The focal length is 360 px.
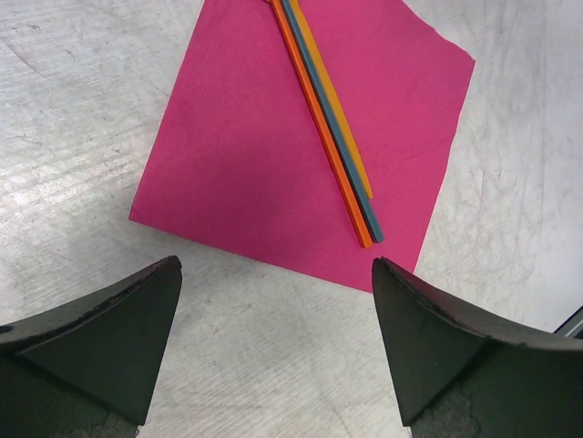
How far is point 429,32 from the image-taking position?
0.264m

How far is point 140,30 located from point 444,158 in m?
0.225

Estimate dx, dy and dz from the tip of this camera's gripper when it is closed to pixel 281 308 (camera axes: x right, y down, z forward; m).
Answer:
(0.000, 0.038, 0.083)

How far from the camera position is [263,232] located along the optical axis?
0.222 m

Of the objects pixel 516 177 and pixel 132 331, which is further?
pixel 516 177

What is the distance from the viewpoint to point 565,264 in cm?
36.0

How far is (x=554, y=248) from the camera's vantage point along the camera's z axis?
35.0 cm

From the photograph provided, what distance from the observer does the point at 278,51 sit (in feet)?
0.712

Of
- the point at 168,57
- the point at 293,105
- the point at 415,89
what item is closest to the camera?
the point at 168,57

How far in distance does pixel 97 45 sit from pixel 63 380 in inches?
6.68

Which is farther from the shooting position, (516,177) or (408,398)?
(516,177)

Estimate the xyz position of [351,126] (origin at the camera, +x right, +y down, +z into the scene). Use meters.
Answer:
(0.042, -0.065, 0.242)

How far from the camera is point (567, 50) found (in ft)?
1.095

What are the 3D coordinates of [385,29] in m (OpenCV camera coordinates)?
(0.067, -0.134, 0.247)

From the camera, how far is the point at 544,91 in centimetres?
32.5

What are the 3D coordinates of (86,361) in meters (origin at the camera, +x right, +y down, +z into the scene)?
(-0.046, 0.032, 0.081)

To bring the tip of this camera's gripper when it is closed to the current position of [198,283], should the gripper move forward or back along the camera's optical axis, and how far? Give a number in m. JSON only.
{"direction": "forward", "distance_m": 0.060}

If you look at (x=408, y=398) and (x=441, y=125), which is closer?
(x=408, y=398)

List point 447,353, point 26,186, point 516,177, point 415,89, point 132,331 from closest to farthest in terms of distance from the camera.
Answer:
point 447,353 < point 132,331 < point 26,186 < point 415,89 < point 516,177

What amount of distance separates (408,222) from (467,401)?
20.9 centimetres

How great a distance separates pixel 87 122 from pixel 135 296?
11.8cm

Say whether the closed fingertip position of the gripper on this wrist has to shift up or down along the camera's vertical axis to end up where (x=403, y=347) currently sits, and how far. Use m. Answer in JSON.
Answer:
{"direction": "down", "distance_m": 0.021}

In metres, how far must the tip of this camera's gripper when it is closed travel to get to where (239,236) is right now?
0.072

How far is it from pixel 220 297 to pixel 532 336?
172mm

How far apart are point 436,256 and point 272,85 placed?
182 millimetres

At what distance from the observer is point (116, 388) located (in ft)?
0.311

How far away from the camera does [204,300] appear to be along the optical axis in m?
0.212
